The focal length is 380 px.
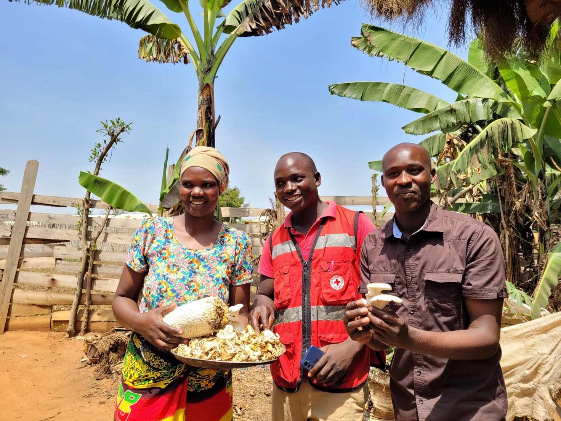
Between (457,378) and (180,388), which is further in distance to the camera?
(180,388)

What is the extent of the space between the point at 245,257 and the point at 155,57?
6712mm

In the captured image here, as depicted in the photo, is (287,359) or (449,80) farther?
(449,80)

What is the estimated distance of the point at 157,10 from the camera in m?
5.16

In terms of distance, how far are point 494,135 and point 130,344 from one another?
5.42 meters

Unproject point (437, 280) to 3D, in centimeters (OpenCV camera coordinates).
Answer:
(64, 29, 155)

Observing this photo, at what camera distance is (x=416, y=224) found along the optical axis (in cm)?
173

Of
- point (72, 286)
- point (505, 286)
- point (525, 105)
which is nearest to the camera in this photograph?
point (505, 286)

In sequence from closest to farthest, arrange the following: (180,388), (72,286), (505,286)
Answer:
(505,286) < (180,388) < (72,286)

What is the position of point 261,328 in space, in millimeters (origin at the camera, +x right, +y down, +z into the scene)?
(-102, 639, 2055)

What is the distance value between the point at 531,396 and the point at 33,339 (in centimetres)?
701

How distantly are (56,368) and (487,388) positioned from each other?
5.84 m

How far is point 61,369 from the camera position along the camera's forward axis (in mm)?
5406

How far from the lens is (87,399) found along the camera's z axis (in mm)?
4590

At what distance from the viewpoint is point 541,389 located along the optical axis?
9.50 ft

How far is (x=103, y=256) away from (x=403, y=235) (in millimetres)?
6062

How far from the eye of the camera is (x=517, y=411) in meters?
2.94

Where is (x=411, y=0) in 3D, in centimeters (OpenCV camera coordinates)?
(116, -187, 339)

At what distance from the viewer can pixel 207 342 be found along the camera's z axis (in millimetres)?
1763

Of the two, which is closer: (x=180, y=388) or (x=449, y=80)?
(x=180, y=388)

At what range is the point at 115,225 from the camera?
6.62 metres

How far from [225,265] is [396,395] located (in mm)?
1049

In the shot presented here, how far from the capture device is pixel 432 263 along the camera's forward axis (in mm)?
1599
